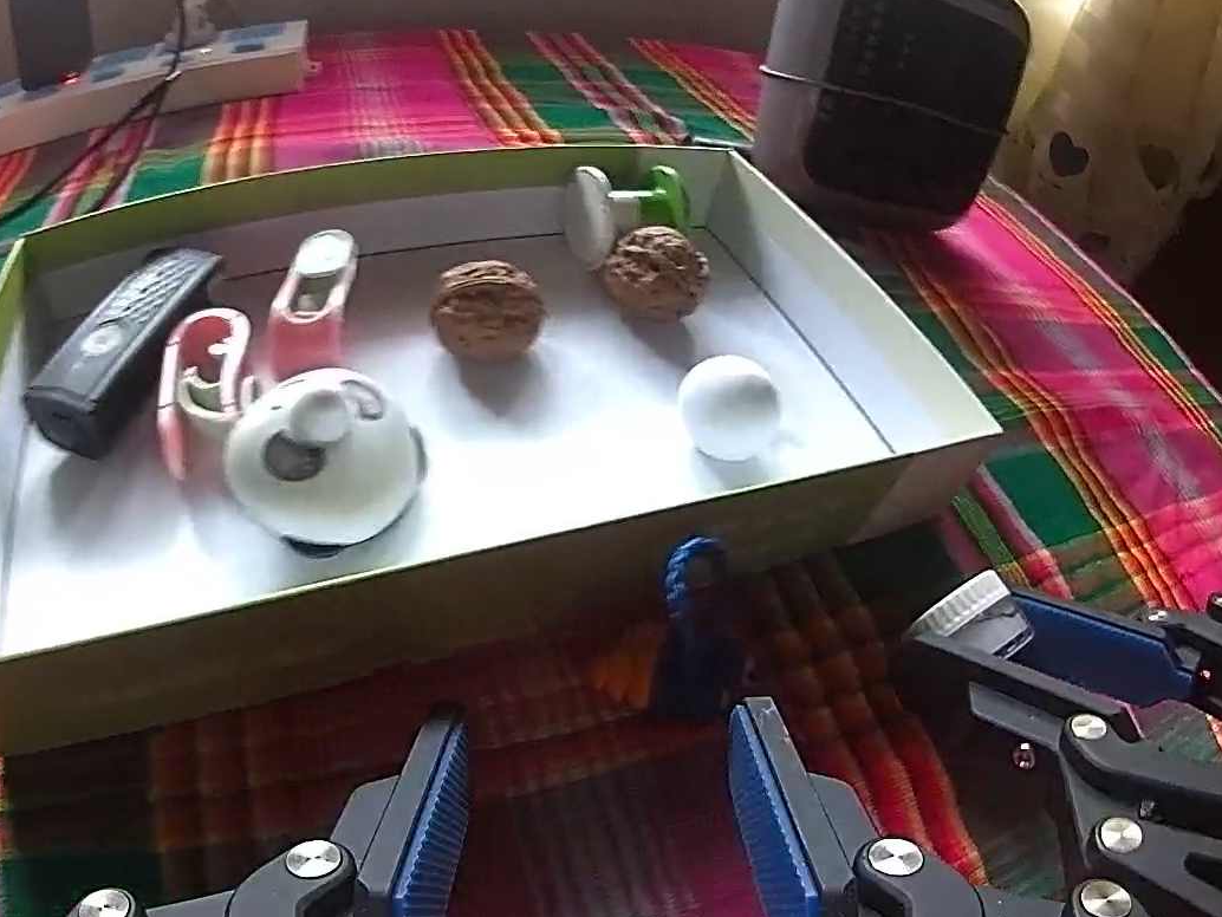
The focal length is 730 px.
- Which way across the photo must the green-and-white spool be dragged so that it reaches the black remote? Answer right or left.
- left
- Would a finger opening of 0.04 m be wide enough for the walnut? Yes or no?
- yes
- depth check: moving the white knob to the shallow green box at <413, 594>, does it go closer to the camera or farther from it?
- closer
- Tell me whether the green-and-white spool has to head closer to the camera or farther from the camera to reach the black remote.
- closer
- Measured against the shallow green box at <413, 594>, does the black remote sit left or right in the frame?
- left
- Does the white knob measure under 0.05 m across? Yes or no?
- yes
- Horizontal direction for moving the white dome bell to the black remote? (left/right)
- left
- Horizontally in the photo, is the path from the walnut to the black remote to the right or to the left?
- left
